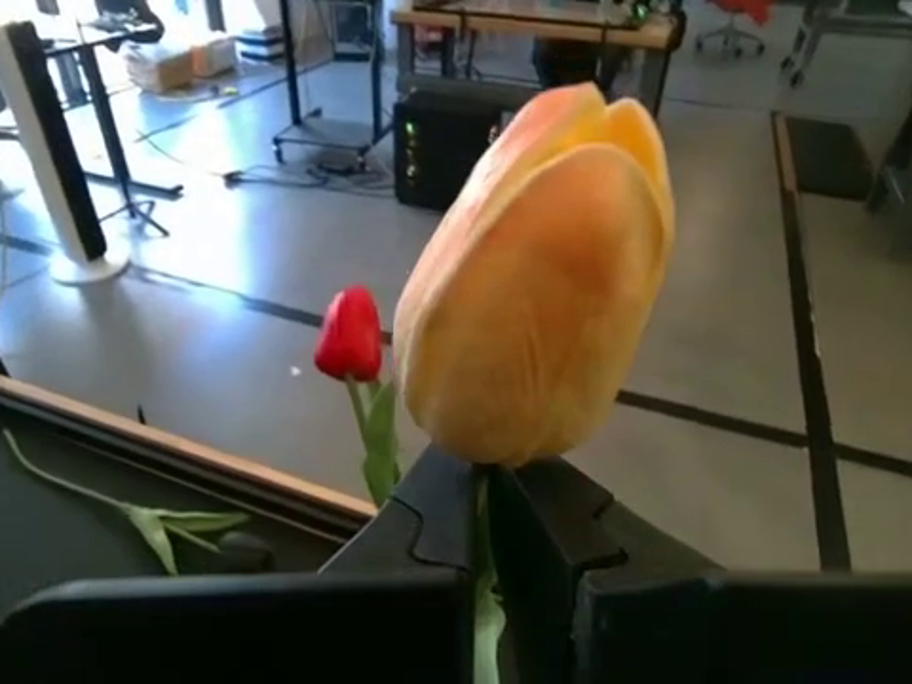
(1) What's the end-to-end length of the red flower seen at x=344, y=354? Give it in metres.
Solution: 0.04
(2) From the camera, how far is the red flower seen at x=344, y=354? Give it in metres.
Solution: 0.29
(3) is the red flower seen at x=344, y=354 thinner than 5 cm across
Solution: yes
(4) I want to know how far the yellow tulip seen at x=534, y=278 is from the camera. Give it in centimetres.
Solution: 8
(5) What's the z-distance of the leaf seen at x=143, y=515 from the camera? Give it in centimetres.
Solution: 52
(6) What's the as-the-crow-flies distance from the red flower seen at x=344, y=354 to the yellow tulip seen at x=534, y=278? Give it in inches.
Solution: 8
